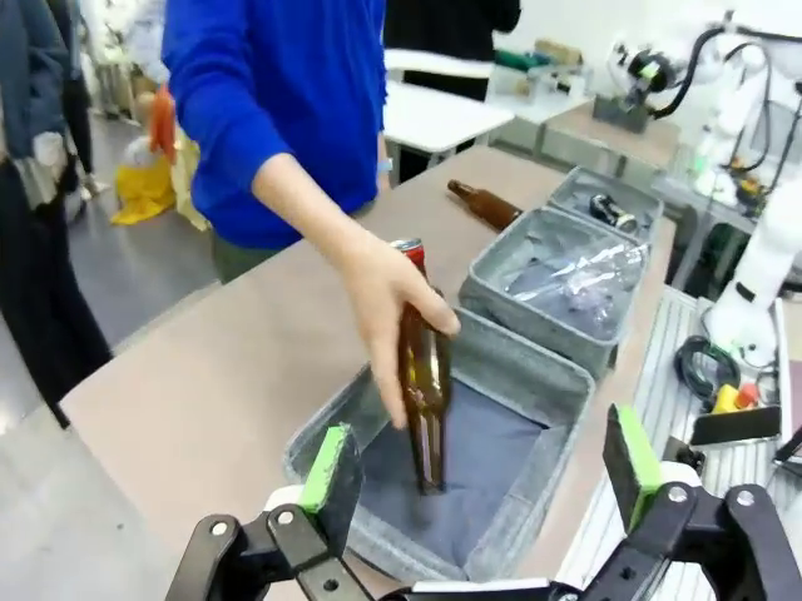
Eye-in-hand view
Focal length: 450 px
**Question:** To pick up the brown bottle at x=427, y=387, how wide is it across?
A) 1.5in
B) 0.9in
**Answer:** A)

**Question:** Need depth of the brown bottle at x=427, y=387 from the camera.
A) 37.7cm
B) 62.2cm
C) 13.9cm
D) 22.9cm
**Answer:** A)

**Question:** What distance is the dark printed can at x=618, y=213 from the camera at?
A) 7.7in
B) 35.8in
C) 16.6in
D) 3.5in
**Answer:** B)

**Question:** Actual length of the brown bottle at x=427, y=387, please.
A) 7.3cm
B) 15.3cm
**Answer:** B)

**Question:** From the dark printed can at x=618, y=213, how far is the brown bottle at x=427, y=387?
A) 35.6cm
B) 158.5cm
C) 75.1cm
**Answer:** C)

